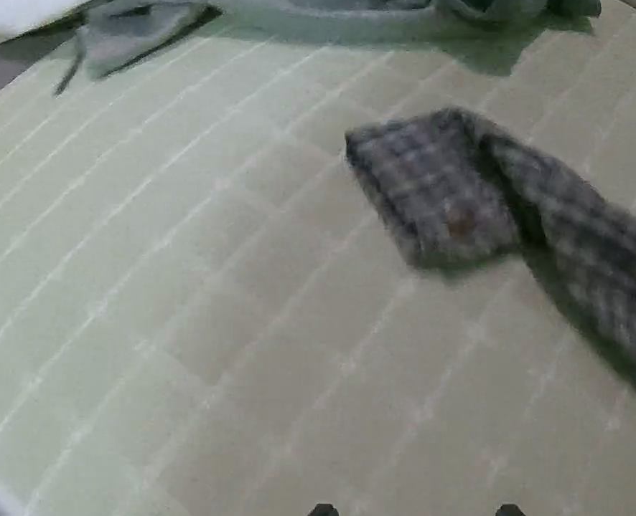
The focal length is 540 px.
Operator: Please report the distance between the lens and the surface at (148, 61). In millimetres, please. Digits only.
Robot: 357
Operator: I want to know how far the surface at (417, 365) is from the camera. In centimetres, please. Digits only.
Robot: 23
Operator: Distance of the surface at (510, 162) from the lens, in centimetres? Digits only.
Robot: 27
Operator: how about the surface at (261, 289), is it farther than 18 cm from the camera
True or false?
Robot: true
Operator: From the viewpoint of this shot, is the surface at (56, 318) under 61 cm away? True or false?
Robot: true
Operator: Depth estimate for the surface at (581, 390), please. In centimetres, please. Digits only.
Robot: 22
